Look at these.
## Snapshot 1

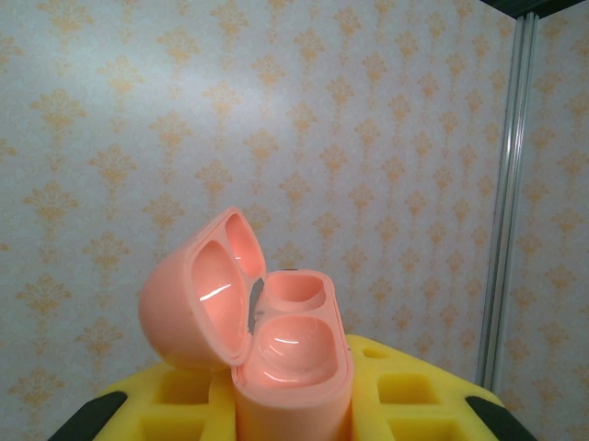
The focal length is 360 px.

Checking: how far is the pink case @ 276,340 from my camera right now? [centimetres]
7.6
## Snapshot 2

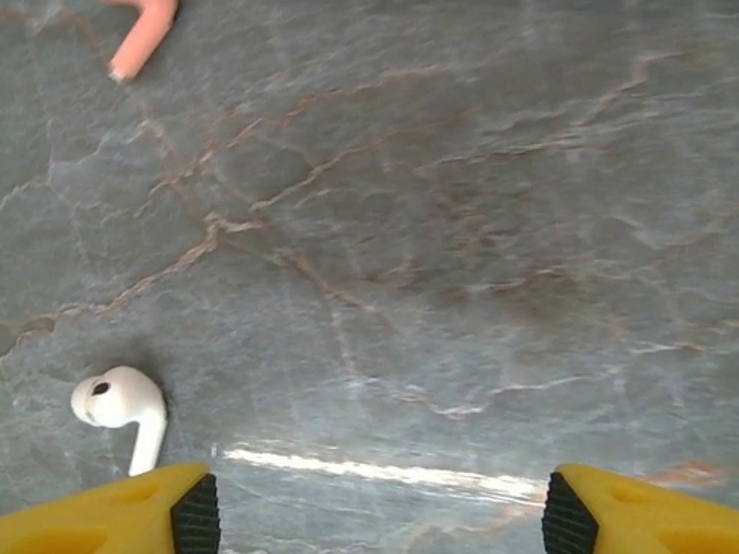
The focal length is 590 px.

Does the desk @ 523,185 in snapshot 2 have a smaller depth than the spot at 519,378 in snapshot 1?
yes
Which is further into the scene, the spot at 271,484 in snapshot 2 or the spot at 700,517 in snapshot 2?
spot at 271,484 in snapshot 2
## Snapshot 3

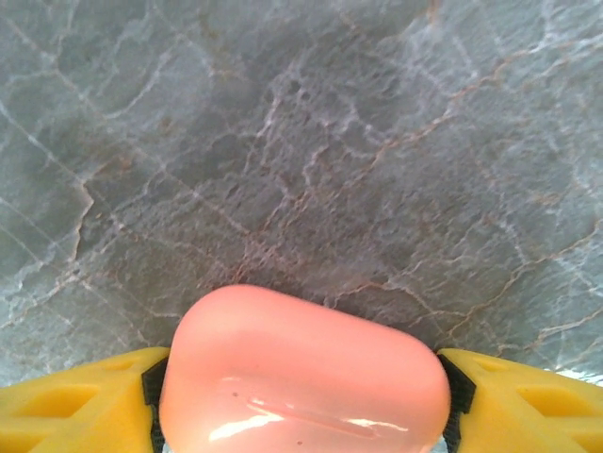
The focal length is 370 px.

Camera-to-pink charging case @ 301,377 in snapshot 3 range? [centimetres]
7.3
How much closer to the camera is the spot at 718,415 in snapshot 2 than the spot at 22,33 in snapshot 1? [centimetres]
31.1
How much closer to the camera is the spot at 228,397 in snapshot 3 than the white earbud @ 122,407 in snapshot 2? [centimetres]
7.3
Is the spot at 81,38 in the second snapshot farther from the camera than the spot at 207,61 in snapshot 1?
no
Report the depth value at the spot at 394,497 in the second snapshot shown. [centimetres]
15.2
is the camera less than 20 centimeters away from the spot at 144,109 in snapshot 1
no
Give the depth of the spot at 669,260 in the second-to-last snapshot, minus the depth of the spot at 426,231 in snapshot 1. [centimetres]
-64.6
